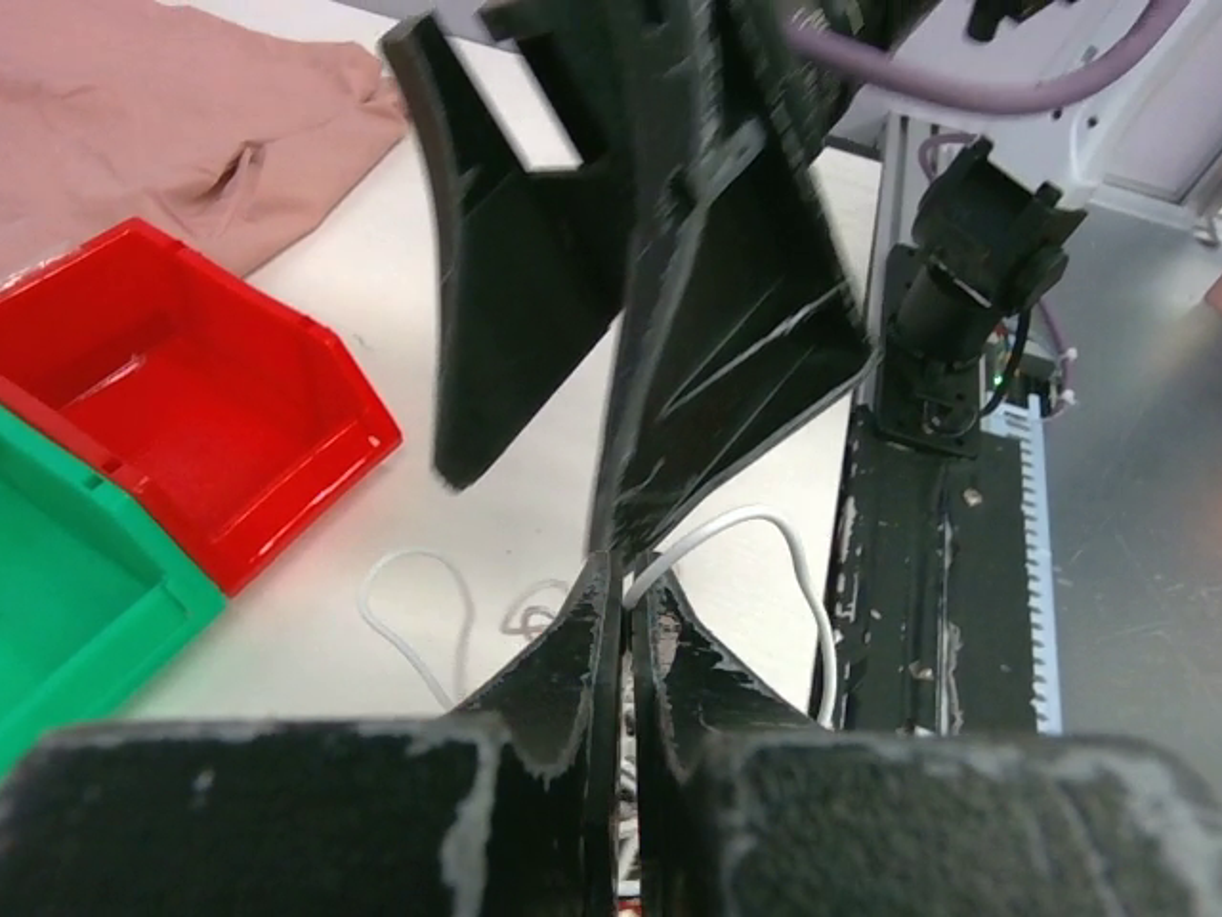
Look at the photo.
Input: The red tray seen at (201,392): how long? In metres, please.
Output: 0.184
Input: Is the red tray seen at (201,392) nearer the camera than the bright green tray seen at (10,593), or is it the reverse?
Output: bright green tray
